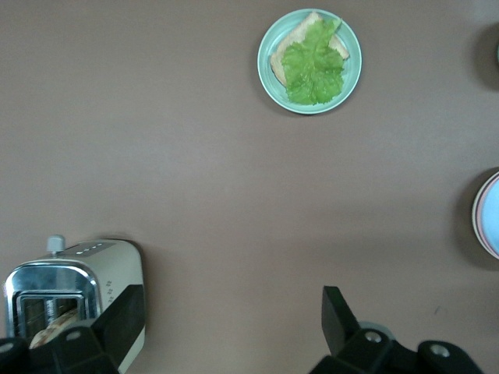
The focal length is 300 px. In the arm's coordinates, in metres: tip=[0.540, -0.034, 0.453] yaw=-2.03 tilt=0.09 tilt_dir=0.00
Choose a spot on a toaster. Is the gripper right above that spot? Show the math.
Toaster: pixel (70, 301)
Spot straight below the gripper: (256, 218)
Offset right in the image ≈ -0.292 m
Offset up in the image ≈ -0.110 m
Image right, in the arm's axes = (cos(yaw), sin(yaw)) = (cos(-2.03), sin(-2.03)) = (-0.443, -0.896)
Image up, in the arm's axes = (-sin(yaw), cos(yaw)) = (0.896, -0.443)
Move = offset right × image right + offset up × image up = -0.292 × (-0.443, -0.896) + (-0.110) × (0.896, -0.443) = (0.031, 0.310) m
New position = tip + move = (0.540, -0.034) + (0.031, 0.310) = (0.571, 0.276) m
Distance to move = √(0.031² + 0.310²) = 0.312 m
Lined up (within 0.02 m)? 0.312 ≥ 0.02, so no
